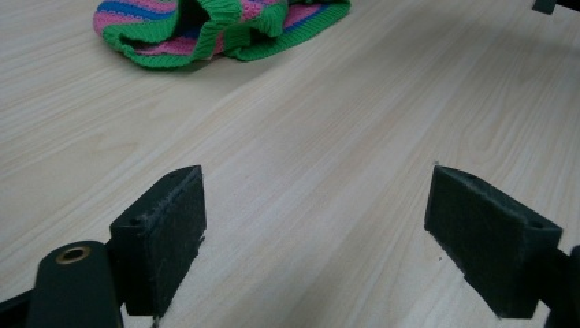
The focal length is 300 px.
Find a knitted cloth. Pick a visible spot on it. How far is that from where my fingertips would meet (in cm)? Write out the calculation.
Where the fingertips would meet: at (315, 183), depth ≈ 11.4 cm
Knitted cloth: at (167, 33), depth ≈ 23.1 cm
Ahead = object depth - fingertip depth = 23.1 - 11.4 = 11.7 cm
Right of the fingertips ≈ -10.6 cm
Down from the fingertips ≈ -11.0 cm
Total distance = √(ahead² + right² + down²) = √(11.7² + (-10.6)² + (-11.0)²) = 19.2 cm
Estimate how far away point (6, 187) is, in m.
0.16
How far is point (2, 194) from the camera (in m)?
0.15
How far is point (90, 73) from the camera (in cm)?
21.6
